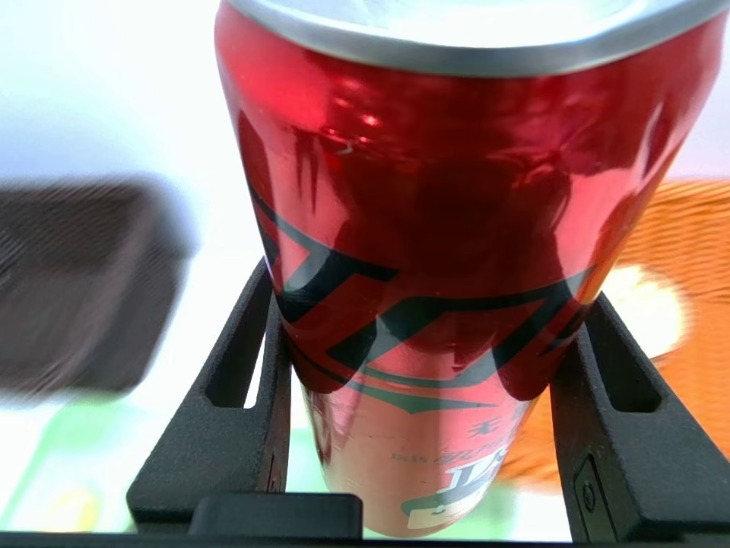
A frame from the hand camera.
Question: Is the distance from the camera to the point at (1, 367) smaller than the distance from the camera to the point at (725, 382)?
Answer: no

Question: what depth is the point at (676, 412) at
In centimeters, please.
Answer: about 8.1 cm

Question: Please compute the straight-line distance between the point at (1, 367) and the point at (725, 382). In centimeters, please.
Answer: about 60.6 cm

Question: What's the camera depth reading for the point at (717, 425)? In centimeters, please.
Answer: about 29.9 cm

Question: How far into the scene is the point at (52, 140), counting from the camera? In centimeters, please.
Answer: about 41.2 cm

